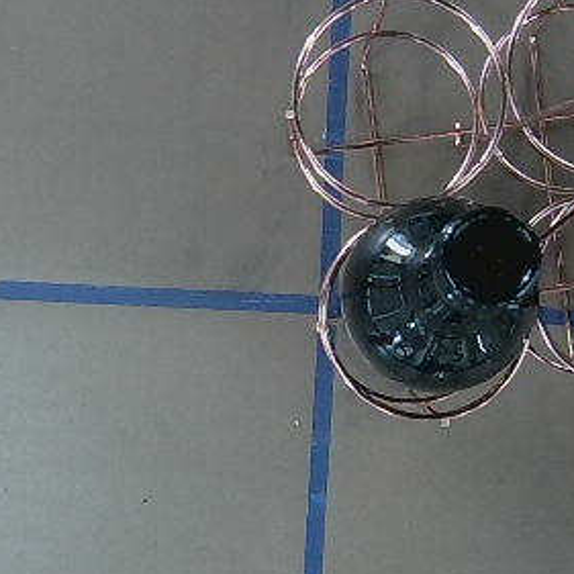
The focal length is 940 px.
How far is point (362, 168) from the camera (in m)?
0.49
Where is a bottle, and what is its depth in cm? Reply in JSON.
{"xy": [442, 274], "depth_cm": 24.5}
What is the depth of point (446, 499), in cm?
50.4
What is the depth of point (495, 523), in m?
0.51
